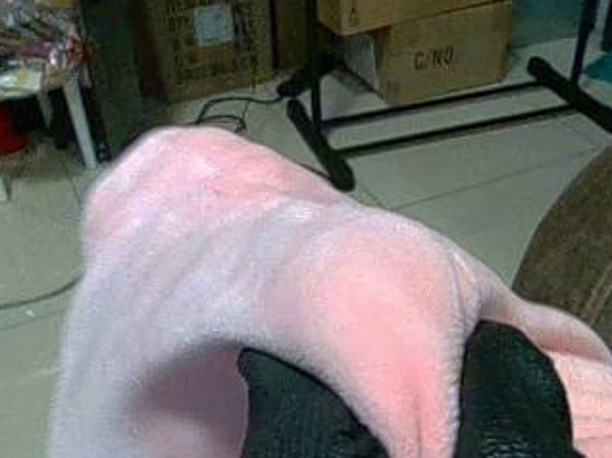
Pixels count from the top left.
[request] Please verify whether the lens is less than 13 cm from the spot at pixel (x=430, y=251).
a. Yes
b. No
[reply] a.
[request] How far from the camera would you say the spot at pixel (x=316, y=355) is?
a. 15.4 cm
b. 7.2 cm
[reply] b.
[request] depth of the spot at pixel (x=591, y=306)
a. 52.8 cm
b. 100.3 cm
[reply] a.
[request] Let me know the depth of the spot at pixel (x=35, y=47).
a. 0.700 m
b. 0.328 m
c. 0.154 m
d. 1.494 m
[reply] d.
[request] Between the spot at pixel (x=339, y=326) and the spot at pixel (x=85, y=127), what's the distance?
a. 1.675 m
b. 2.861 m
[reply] a.
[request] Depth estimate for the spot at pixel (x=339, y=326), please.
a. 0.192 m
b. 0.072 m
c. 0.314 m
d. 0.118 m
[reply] b.
